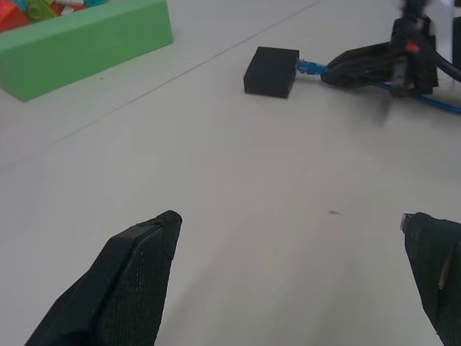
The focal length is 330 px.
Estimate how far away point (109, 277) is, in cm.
6.3
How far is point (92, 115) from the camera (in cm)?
29.5
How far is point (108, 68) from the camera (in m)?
0.363
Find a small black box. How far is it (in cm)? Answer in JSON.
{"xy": [271, 72], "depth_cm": 32.1}
